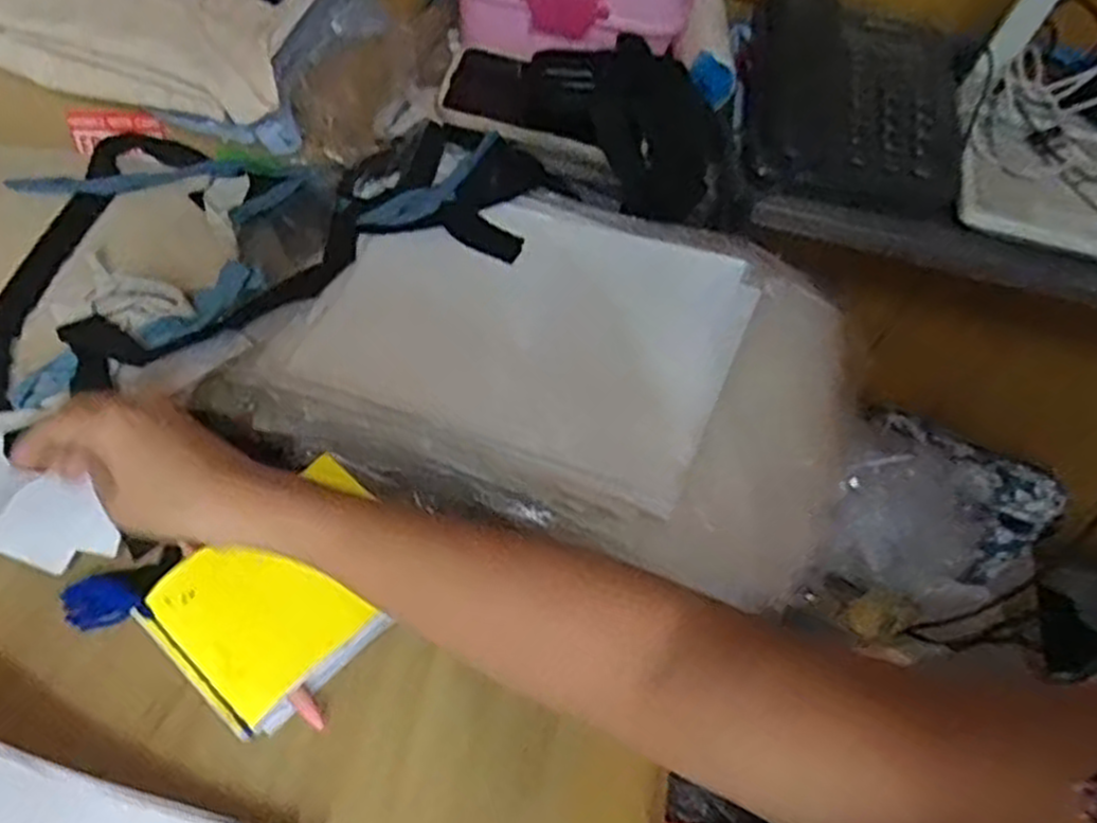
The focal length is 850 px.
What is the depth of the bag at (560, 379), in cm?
55.3
